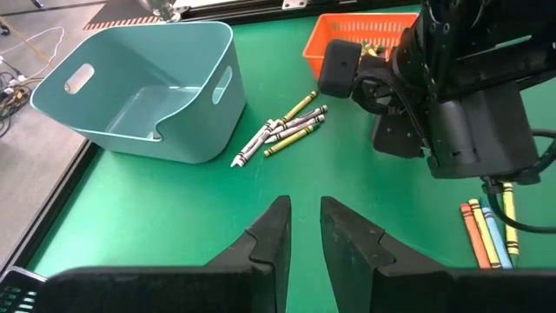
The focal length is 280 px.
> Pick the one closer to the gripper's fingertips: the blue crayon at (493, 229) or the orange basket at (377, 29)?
blue crayon
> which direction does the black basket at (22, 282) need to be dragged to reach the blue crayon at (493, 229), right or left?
right
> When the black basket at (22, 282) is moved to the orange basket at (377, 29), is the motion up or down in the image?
up
